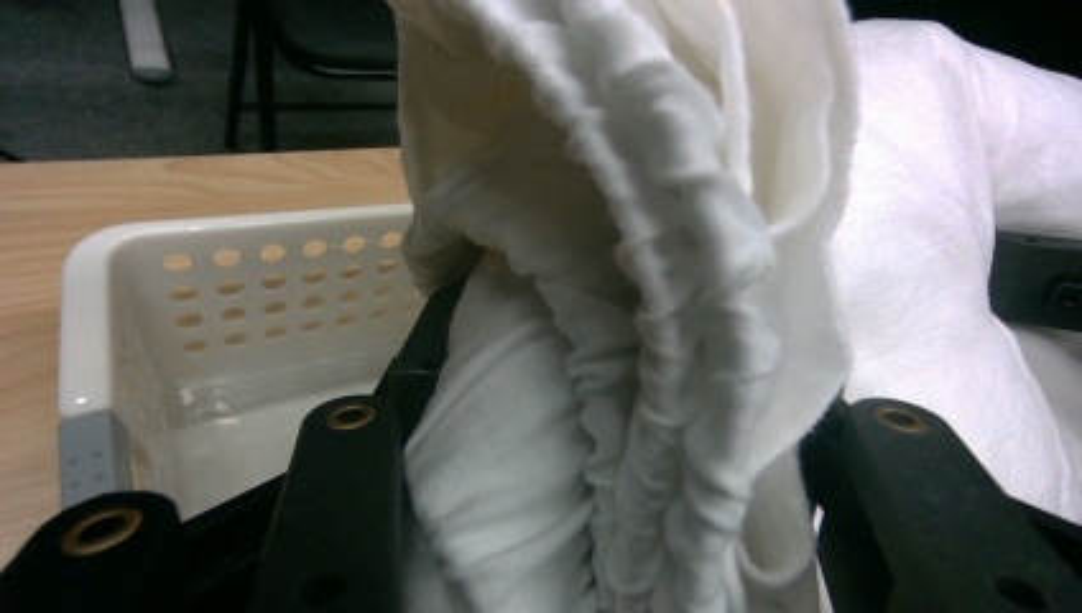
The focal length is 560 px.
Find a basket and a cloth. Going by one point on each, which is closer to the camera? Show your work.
Basket: at (238, 317), depth ≈ 21.9 cm
Cloth: at (629, 128), depth ≈ 5.9 cm
Comparison: 5.9 < 21.9
Closer: cloth
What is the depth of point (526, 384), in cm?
7.2
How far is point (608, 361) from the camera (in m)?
0.069
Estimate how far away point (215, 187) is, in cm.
30.4
